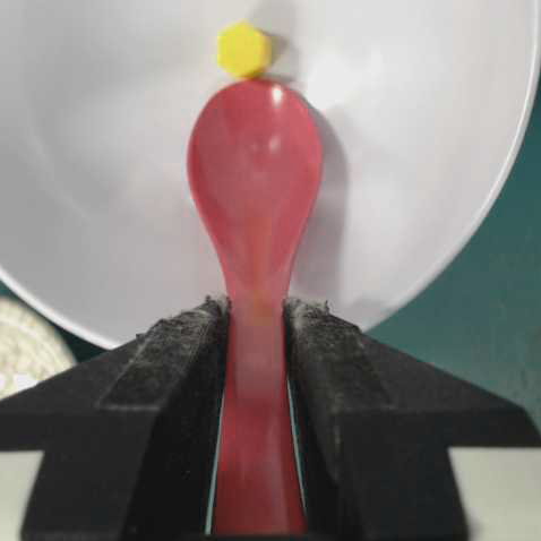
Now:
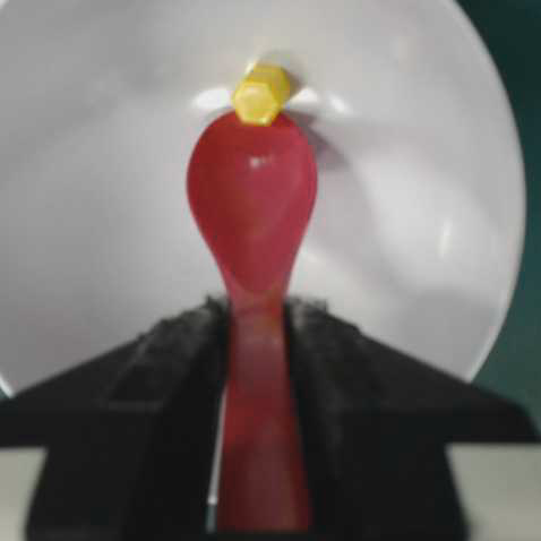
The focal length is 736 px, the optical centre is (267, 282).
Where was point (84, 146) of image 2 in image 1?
out of view
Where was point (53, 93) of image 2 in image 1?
out of view
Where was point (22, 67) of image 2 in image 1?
out of view
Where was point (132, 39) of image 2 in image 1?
out of view
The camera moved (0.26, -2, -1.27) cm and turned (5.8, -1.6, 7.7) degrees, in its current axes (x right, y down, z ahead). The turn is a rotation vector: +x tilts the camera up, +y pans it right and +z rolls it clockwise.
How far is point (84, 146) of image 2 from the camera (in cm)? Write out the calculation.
Same point in image 1: out of view, so can't triangulate
Estimated depth ≈ 22.3 cm
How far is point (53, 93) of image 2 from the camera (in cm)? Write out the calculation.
Same point in image 1: out of view, so can't triangulate
Estimated depth ≈ 20.9 cm
